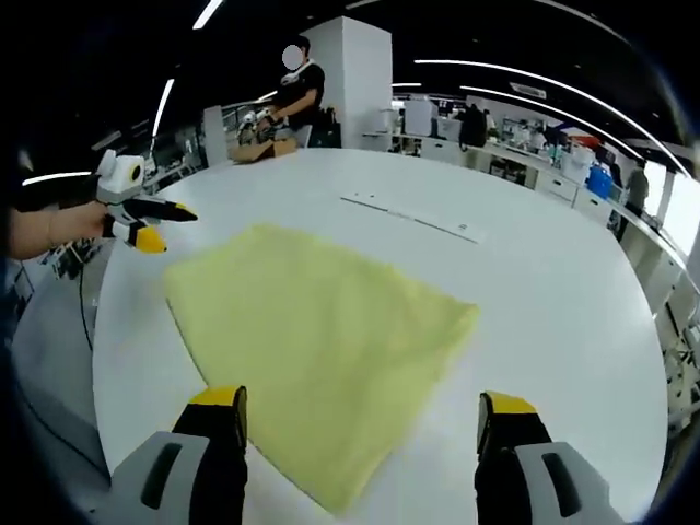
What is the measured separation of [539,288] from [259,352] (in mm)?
327

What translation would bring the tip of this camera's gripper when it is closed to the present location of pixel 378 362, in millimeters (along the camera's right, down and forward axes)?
(3, 3, 35)

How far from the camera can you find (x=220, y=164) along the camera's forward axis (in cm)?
124.9

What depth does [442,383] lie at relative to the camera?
6.29 inches

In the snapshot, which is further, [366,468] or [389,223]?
[389,223]

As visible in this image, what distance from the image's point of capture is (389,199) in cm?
45.0

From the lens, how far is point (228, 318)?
208mm

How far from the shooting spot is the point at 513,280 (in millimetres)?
248

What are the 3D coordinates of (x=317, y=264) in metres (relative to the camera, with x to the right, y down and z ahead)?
(-0.047, -0.021, 0.259)

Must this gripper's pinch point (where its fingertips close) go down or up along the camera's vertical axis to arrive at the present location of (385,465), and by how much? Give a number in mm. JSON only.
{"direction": "down", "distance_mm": 59}

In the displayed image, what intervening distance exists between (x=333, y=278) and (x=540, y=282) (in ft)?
0.887

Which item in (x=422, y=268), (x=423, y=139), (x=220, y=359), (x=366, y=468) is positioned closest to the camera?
(x=366, y=468)

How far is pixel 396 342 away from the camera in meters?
0.174

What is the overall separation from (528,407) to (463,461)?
0.071m

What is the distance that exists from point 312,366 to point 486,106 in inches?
248.65

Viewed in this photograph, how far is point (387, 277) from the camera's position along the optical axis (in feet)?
0.798

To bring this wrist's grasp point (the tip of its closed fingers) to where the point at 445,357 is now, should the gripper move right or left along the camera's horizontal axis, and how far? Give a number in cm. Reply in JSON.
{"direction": "right", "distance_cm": 6.1}

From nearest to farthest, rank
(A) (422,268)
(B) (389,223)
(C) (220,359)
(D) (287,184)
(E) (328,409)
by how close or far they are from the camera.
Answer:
(E) (328,409), (C) (220,359), (A) (422,268), (B) (389,223), (D) (287,184)

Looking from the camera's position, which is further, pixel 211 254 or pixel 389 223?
pixel 389 223

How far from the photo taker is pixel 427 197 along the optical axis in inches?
18.20

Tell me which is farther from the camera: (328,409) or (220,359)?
(220,359)

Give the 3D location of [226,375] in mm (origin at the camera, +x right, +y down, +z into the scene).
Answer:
(-111, 78, 161)

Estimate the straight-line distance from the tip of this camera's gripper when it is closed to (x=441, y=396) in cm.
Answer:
6.2

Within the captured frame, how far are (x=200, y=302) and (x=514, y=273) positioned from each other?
39.5 centimetres

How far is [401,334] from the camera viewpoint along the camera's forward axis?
180mm

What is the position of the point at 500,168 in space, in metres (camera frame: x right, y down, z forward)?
(2.668, -2.153, 3.417)

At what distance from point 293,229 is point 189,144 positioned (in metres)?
5.925
